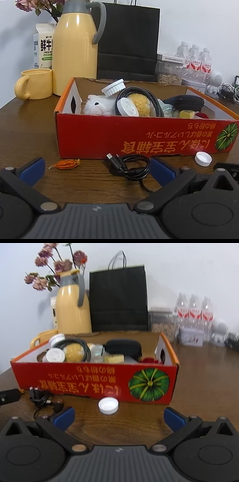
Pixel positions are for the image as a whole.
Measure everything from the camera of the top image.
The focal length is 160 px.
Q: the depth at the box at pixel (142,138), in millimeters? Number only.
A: 218
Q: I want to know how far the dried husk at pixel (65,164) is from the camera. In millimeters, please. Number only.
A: 198
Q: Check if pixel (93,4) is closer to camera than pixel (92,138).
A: No
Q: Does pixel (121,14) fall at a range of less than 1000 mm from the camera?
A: Yes
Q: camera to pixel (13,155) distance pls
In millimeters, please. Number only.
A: 204
